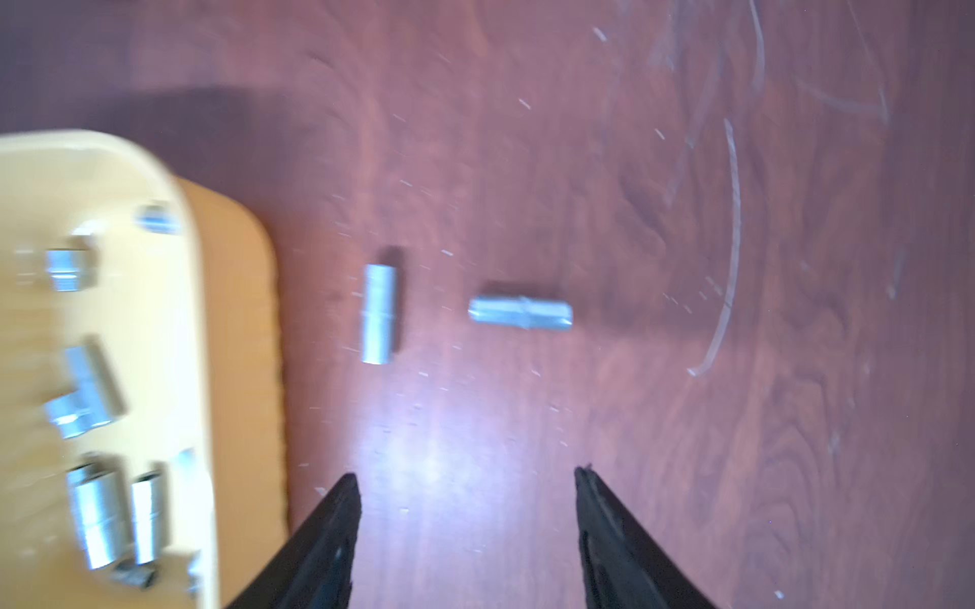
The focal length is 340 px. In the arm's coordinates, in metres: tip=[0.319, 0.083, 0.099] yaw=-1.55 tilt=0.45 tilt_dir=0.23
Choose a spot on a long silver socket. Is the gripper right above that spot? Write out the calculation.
Long silver socket: at (381, 275)
Spot straight below the gripper: (493, 398)
Error right in the picture ≈ -0.057 m
Error up in the picture ≈ 0.060 m
Picture right, in the arm's axes = (cos(yaw), sin(yaw)) = (cos(-1.55), sin(-1.55)) = (0.021, -1.000)
Picture up, in the arm's axes = (-sin(yaw), cos(yaw)) = (1.000, 0.021)
Move = error right · picture right + error up · picture up = -0.057 · (0.021, -1.000) + 0.060 · (1.000, 0.021) = (0.059, 0.058) m
Goal = tip + move = (0.319, 0.083) + (0.059, 0.058) = (0.378, 0.141) m
Length of the move = √(0.059² + 0.058²) = 0.083 m
Lined up (within 0.02 m)? 0.083 ≥ 0.02, so no
